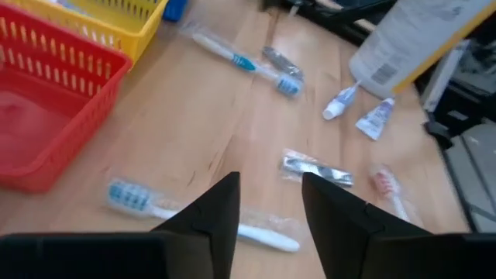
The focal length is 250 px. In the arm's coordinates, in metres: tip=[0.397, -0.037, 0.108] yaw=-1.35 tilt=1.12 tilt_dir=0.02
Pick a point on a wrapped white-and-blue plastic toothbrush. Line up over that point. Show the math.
Wrapped white-and-blue plastic toothbrush: at (266, 236)
Where the gripper would land: (206, 258)
Offset right in the image ≈ 0.047 m
Offset up in the image ≈ 0.021 m
Image right, in the arm's axes = (cos(yaw), sin(yaw)) = (cos(-1.35), sin(-1.35)) = (0.219, -0.976)
Image up, in the arm's axes = (-sin(yaw), cos(yaw)) = (0.976, 0.219)
Move = offset right × image right + offset up × image up = 0.047 × (0.219, -0.976) + 0.021 × (0.976, 0.219) = (0.031, -0.041) m
Goal = tip + move = (0.397, -0.037) + (0.031, -0.041) = (0.428, -0.078) m
Distance to move = √(0.031² + (-0.041)²) = 0.051 m
Already lined up (within 0.02 m)? 0.051 ≥ 0.02, so no
